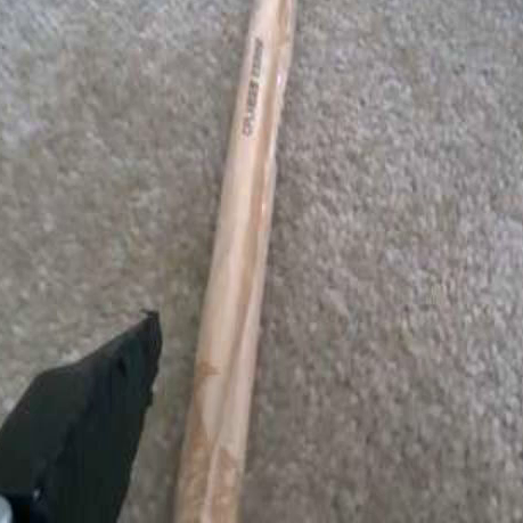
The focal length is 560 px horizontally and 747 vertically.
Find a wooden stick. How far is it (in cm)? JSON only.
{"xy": [213, 454], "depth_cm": 13.2}
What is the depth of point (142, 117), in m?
0.188
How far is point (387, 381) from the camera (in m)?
0.163
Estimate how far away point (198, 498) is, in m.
0.128
